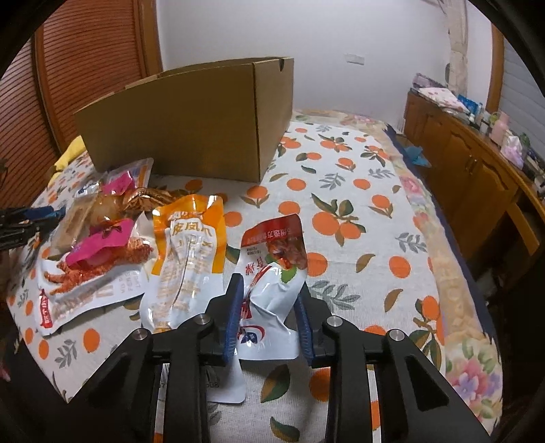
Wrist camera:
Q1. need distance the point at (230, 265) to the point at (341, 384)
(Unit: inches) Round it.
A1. 5

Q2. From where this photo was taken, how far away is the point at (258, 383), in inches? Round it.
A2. 4

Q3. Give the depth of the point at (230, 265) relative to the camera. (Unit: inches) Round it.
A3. 6

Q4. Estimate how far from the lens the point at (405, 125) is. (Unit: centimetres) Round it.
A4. 157

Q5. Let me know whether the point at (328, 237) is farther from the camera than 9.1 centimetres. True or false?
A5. True

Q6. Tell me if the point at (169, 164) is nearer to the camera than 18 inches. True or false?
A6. True

